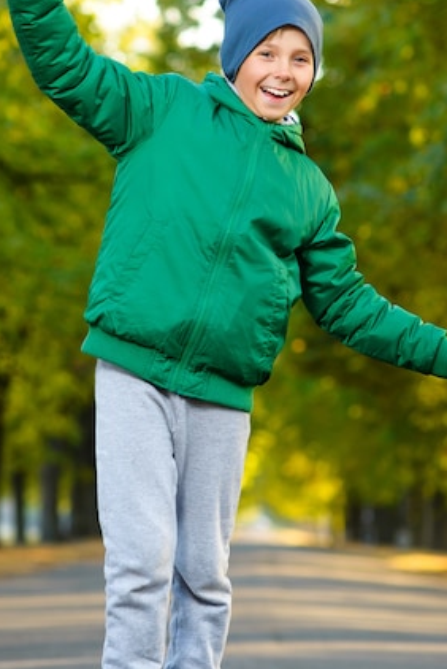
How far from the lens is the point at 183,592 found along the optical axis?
7.56 meters

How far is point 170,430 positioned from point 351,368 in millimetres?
47091

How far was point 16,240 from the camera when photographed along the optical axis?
3602 centimetres

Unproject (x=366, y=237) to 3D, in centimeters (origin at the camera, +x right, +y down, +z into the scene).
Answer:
(215, -146, 4168)

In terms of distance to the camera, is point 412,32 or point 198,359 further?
point 412,32

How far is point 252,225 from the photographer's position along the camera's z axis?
7456mm

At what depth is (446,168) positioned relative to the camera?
28722mm

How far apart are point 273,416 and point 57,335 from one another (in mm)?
33442

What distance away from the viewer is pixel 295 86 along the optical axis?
7.64 meters

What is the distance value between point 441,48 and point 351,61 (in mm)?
14257

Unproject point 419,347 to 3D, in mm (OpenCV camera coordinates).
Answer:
(558, 38, 7919)

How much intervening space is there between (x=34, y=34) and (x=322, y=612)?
18.8 meters

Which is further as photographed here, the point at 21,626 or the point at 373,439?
the point at 373,439

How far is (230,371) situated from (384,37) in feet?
69.9

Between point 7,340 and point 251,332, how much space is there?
42.8m

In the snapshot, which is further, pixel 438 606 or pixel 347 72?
pixel 347 72

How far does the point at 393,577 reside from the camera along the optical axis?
45.4m

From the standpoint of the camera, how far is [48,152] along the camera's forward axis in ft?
120

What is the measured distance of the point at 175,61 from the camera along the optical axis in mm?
54956

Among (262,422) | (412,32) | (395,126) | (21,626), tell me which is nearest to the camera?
(21,626)

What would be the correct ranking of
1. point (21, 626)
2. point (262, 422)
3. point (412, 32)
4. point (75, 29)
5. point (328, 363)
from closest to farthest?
point (75, 29) → point (21, 626) → point (412, 32) → point (328, 363) → point (262, 422)

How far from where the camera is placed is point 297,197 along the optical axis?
7.63 meters

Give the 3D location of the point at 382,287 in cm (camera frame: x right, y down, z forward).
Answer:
(264, -77, 4601)
